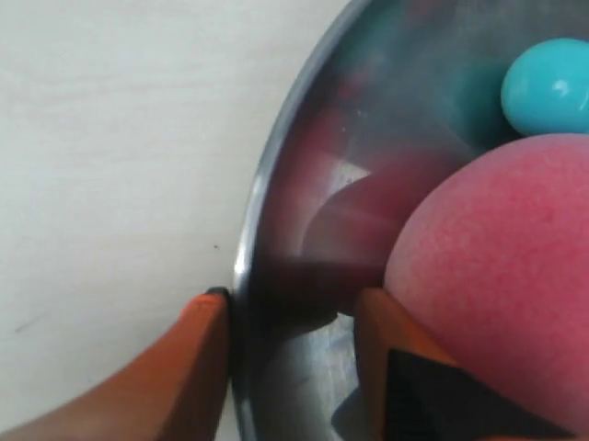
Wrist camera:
### How far is the peach seen at (497, 276) from where the picture was taken? Answer in a sentence.
It's 10.1 cm away.

### Would you say the surface at (561, 86) sits under 6.6 cm away from the camera?
No.

### Depth estimate for the surface at (150, 70), please. Answer in a sentence.
It's about 12.8 cm away.

### Tell me how far into the scene the surface at (446, 219) sits, measured from the camera. Tell me briefly.
Looks like 11.3 cm.

### So how far is the peach seen at (497, 276) from the surface at (435, 376)? Tell me briefly.
Somewhere around 3.4 cm.

### Let me check the distance from the surface at (446, 219) to the surface at (31, 114). Tell me briefly.
Roughly 11.1 cm.

